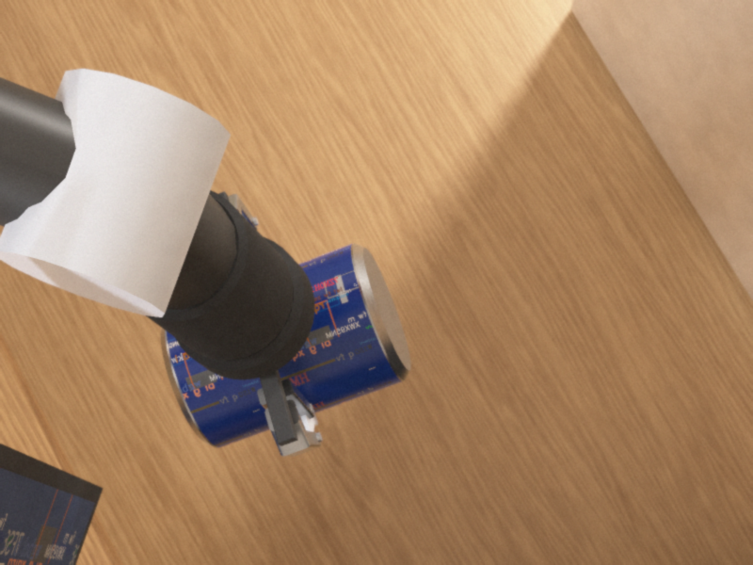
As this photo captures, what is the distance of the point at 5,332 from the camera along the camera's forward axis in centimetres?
185.5

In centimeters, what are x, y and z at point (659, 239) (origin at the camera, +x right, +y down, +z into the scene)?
(31.7, -4.8, 186.9)

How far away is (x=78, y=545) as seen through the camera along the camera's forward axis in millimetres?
884

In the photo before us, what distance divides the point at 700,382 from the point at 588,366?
12.4cm

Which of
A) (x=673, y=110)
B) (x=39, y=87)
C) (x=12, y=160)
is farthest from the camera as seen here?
(x=39, y=87)

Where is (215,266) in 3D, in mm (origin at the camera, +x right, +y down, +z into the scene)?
(-65, -7, 677)

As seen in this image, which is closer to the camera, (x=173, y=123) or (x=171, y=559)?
(x=173, y=123)

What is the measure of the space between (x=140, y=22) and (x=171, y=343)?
1.159 metres

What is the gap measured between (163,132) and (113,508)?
1.260m

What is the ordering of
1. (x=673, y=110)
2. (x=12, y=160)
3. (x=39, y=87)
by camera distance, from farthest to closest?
(x=39, y=87)
(x=673, y=110)
(x=12, y=160)

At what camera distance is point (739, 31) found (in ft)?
4.834

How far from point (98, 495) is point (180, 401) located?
10.7cm

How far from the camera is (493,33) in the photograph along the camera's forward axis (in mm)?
1917

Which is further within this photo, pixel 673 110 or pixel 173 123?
pixel 673 110

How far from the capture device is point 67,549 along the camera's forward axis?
0.858 m

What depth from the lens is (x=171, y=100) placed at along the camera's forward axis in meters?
0.612

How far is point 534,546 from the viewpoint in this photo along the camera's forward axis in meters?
1.804

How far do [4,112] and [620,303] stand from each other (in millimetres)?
1320

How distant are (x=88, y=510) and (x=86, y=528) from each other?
1.5cm

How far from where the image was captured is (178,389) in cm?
82.0

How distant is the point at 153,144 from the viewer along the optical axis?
0.608 m

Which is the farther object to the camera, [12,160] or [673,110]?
[673,110]

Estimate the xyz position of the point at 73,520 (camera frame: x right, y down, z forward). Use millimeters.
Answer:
(-154, 121, 851)
